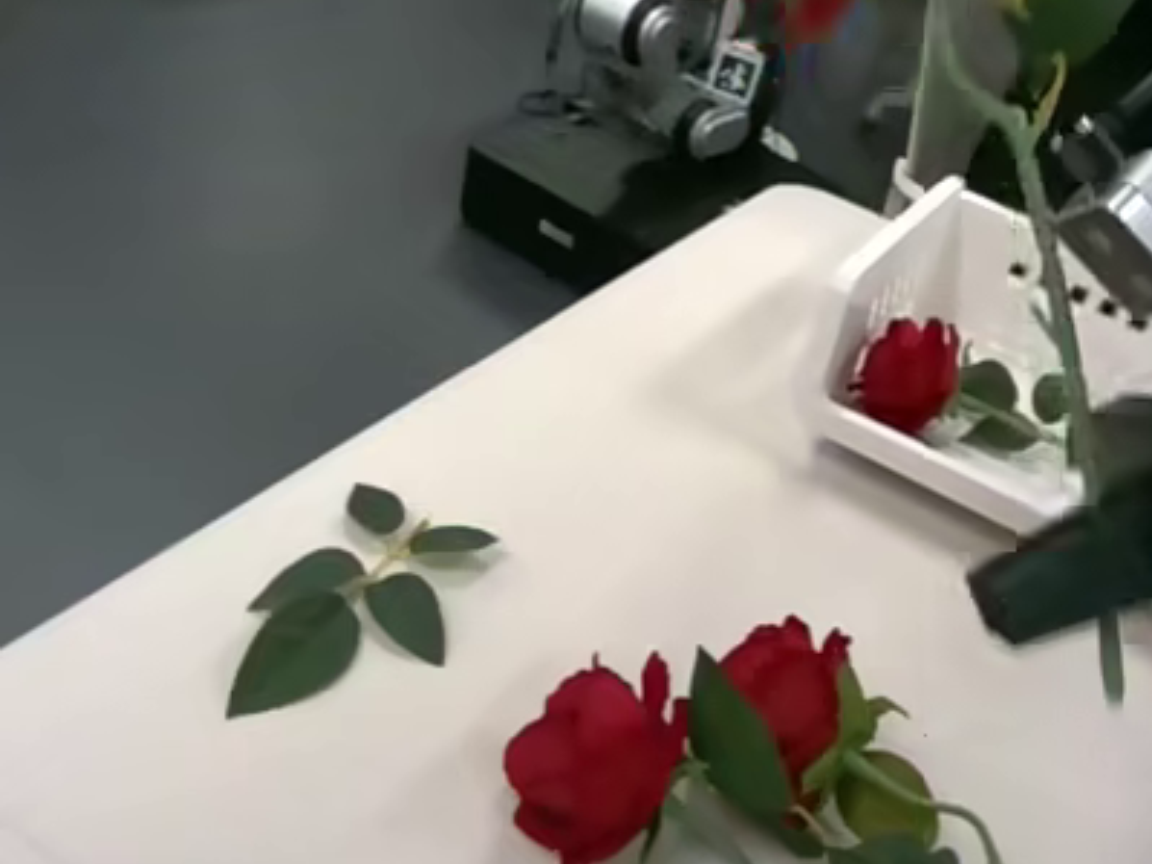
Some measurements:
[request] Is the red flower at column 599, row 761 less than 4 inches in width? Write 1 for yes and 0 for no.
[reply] 1
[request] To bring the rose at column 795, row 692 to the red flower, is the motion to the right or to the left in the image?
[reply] left
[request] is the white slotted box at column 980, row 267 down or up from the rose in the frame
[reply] up
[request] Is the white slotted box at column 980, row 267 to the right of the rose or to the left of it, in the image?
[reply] right
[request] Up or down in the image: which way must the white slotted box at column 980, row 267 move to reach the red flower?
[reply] down
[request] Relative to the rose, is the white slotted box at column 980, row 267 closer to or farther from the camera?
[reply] farther
